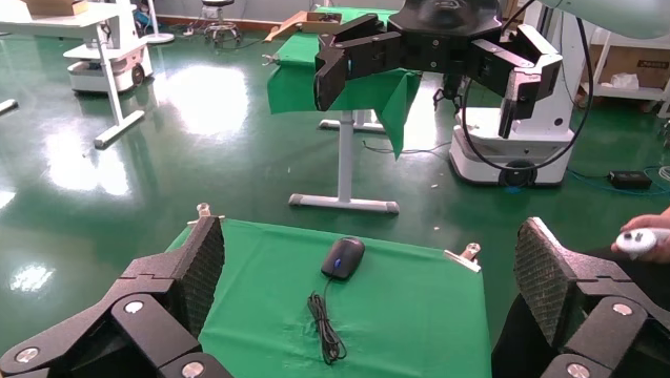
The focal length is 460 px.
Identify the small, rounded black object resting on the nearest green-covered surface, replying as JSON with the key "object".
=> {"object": "computer mouse"}
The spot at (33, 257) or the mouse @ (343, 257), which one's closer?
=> mouse @ (343, 257)
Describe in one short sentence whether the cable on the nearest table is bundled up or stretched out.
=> The cable is bundled up.
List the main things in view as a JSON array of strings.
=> ["computer mouse", "green cloths", "tables", "robot grippers", "clips", "cardboard boxes", "stool", "person's hand", "green floor"]
